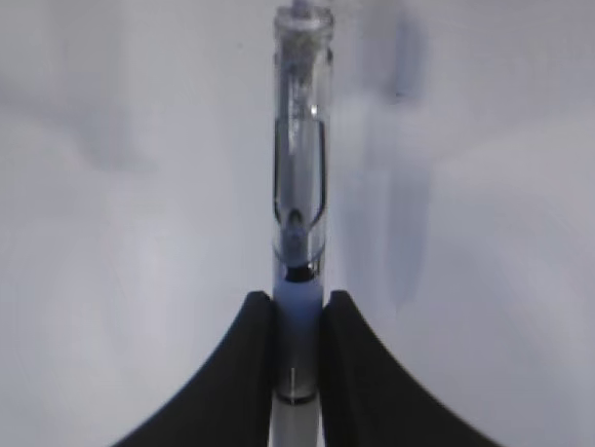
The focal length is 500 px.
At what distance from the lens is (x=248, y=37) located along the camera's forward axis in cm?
14.8

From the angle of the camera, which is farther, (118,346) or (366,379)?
(118,346)

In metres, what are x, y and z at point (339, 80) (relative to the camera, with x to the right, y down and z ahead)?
(0.013, -0.044, 0.153)

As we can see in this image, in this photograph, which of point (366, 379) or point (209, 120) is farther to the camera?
point (209, 120)

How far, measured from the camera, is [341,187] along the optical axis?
168 mm

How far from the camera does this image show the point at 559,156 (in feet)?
0.533

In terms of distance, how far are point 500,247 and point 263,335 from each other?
113mm

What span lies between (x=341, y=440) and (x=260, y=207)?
97mm

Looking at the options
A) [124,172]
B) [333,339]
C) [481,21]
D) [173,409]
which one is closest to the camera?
[173,409]

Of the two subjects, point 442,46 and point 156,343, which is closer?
point 442,46

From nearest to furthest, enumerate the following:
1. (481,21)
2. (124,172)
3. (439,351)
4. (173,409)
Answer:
(173,409) → (481,21) → (124,172) → (439,351)

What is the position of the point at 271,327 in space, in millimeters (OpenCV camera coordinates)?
(-5, 21, 101)

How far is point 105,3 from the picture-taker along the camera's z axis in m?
0.144

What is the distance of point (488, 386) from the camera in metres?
0.204

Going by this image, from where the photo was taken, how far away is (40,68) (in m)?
0.153

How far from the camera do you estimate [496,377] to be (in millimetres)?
202

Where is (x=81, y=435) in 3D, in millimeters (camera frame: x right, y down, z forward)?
(-92, 89, 220)

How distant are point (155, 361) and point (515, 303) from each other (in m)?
0.139

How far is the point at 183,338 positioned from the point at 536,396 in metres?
0.142

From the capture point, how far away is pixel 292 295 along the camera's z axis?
10.5 centimetres

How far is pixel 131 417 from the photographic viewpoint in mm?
215

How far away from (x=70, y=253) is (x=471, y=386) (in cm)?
16.1

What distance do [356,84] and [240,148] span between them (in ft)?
0.138
